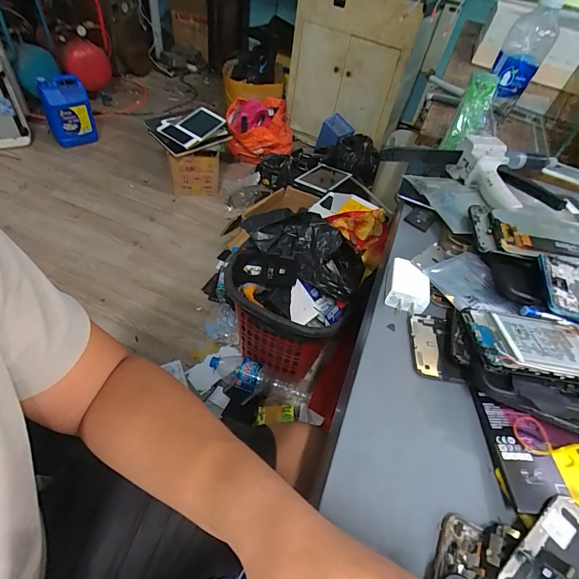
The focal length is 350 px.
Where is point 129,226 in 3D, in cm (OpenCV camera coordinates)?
(-63.9, -25.1, 141.3)

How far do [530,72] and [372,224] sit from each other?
43.2 centimetres

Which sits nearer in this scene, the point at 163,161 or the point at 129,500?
the point at 129,500

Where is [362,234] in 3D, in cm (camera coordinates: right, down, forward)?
(19.4, -14.6, 94.3)

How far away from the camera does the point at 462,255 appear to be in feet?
1.329

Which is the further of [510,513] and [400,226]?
[400,226]

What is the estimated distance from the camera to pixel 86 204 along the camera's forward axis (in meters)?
1.462

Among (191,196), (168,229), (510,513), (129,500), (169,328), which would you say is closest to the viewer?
(510,513)

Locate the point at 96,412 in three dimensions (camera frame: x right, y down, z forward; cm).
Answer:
(-17.0, 10.8, 31.2)

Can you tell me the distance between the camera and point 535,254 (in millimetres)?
378

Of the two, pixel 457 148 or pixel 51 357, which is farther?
pixel 457 148

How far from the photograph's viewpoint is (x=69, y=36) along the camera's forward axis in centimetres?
183.3

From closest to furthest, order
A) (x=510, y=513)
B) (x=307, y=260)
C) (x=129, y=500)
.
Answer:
(x=510, y=513) → (x=129, y=500) → (x=307, y=260)

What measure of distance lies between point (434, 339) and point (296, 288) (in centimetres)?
51.0

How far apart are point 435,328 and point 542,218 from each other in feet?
0.679

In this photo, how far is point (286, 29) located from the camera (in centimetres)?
201.1

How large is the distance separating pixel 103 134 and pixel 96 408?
1.957m

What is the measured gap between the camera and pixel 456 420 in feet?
0.981

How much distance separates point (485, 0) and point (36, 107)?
2.040 metres

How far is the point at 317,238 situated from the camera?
2.854 feet

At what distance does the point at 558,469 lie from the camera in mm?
268

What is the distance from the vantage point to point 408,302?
0.359m

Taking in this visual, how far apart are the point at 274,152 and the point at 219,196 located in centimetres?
37.6
